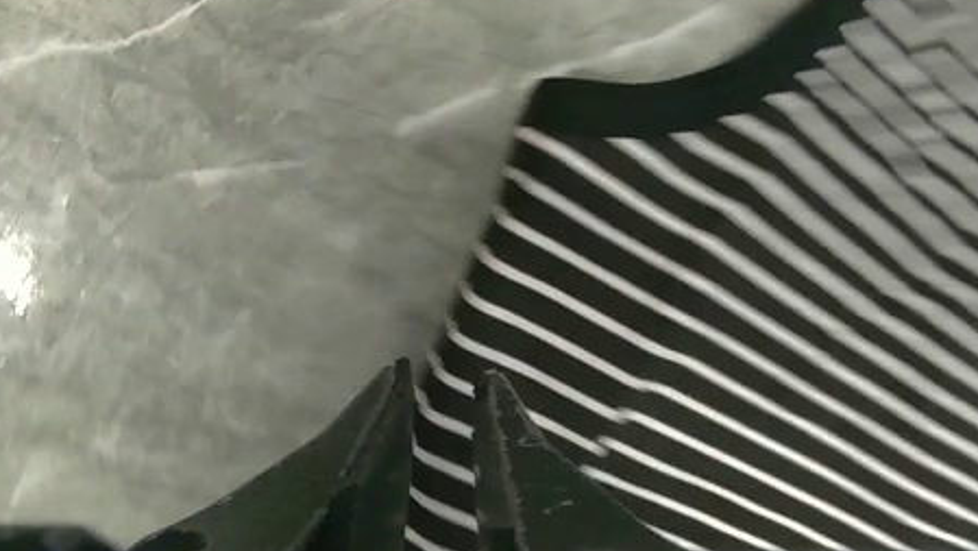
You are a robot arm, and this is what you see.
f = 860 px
Q: How far should the end effector advance along its axis to be level with the striped fabric near [776, 282]? Answer in inches. Digits only.
A: 2.6
Q: If you want to line up with the striped fabric near [776, 282], is it a left or a right move?
A: right
